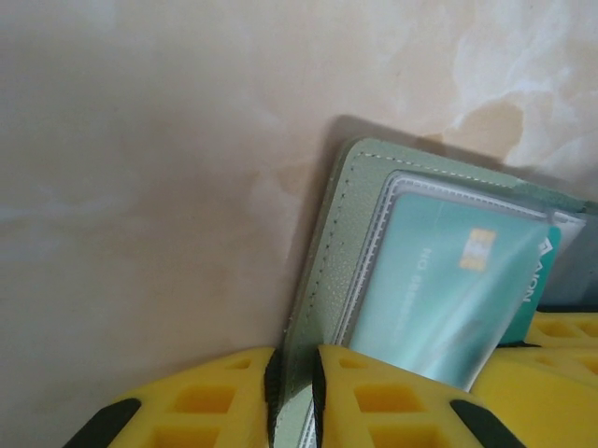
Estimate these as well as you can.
How do I get my jaws over to the teal credit card at column 453, row 266? Need all three directions.
4.0 centimeters right; 2.2 centimeters up; 1.0 centimeters forward

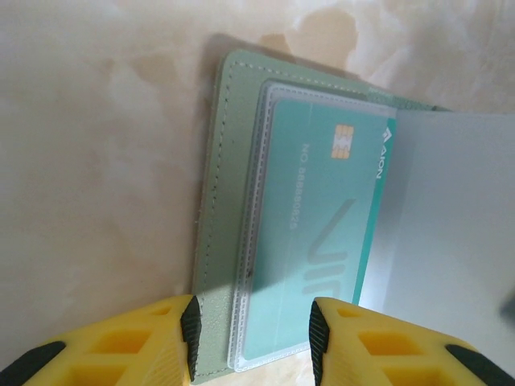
How do I get my jaws over to the teal credit card at column 327, row 152? Need all three directions.
2.3 centimeters right; 4.0 centimeters up; 2.8 centimeters forward

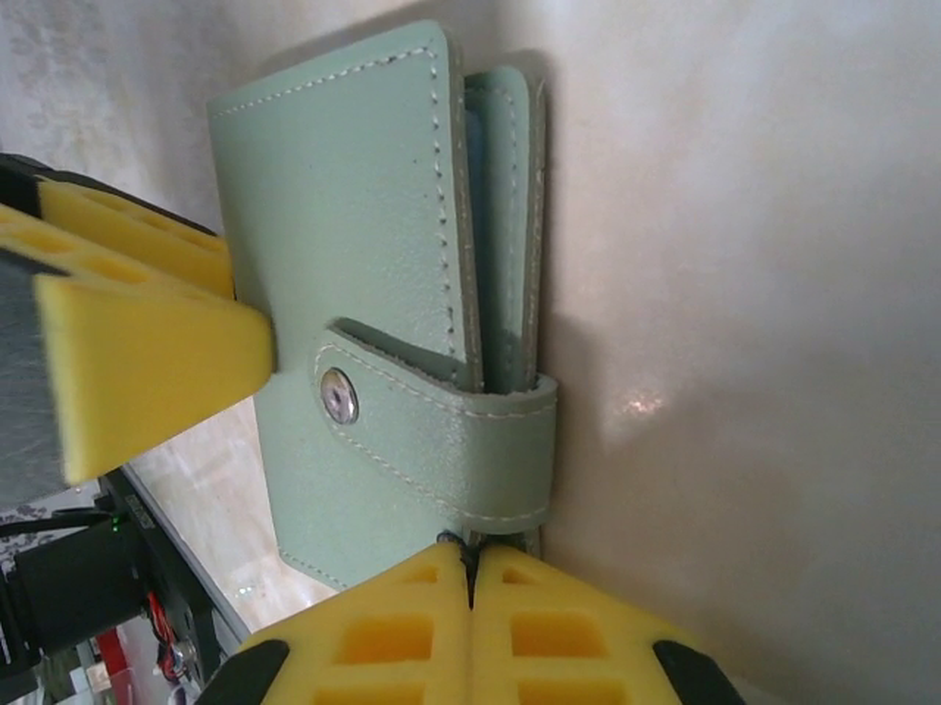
How do I get my jaws over to the card holder at column 380, row 175? Need all three directions.
1.4 centimeters left; 6.0 centimeters up; 1.8 centimeters forward

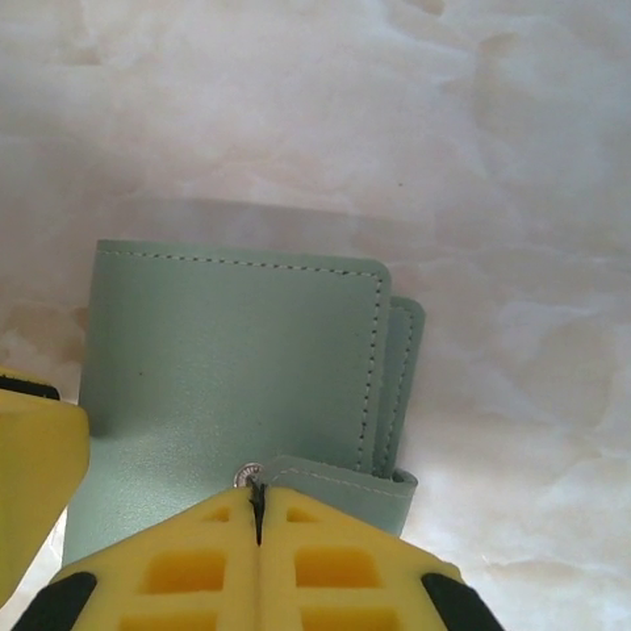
How do I get my jaws over to the card holder at column 233, row 358? Need all three directions.
0.6 centimeters left; 1.4 centimeters up; 3.3 centimeters forward

